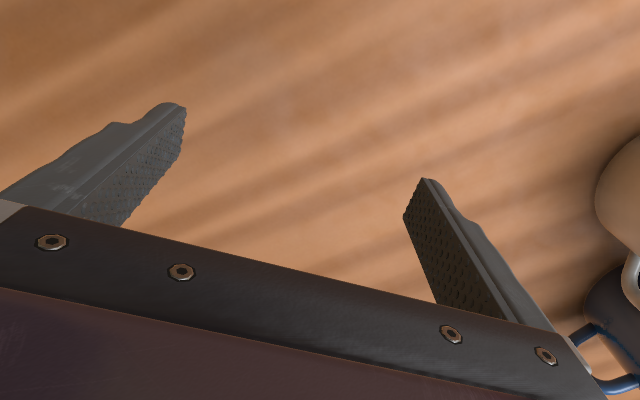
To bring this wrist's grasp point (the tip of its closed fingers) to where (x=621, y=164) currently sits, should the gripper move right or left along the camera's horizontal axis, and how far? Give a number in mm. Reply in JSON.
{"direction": "right", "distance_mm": 234}

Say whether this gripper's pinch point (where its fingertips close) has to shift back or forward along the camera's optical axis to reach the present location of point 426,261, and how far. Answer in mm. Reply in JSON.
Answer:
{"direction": "back", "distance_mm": 25}

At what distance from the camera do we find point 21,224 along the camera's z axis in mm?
65

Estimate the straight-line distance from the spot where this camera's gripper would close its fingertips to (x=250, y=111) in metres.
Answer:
0.12

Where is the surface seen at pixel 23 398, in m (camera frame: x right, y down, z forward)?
(-0.032, 0.021, 0.042)

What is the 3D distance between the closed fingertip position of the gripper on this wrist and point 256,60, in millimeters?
122

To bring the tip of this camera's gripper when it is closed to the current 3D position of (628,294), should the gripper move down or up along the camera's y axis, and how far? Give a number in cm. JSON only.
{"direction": "down", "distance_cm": 9.2}

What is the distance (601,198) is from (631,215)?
33 mm

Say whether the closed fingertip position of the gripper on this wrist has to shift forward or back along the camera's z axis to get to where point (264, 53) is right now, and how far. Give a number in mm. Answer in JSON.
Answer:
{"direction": "forward", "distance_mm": 83}

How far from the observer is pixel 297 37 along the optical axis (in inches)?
10.38

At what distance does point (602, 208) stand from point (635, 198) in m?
0.04

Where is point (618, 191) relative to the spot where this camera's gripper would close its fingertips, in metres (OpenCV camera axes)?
(0.229, 0.009, 0.107)

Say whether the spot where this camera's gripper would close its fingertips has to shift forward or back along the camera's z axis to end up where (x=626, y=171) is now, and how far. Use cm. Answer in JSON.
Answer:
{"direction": "forward", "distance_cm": 10.4}

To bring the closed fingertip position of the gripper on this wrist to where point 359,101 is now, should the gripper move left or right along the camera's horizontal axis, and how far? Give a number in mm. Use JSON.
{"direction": "right", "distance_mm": 37}

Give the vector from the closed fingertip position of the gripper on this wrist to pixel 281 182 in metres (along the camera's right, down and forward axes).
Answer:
(-0.022, 0.002, 0.128)

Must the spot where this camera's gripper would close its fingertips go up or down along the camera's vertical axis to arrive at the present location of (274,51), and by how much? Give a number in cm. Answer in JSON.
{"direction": "up", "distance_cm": 8.5}

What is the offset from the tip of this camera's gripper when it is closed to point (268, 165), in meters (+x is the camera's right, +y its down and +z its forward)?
(-0.032, -0.011, 0.121)

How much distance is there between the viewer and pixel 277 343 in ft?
0.20

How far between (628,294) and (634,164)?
0.360ft

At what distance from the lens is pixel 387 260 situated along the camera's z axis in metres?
0.35
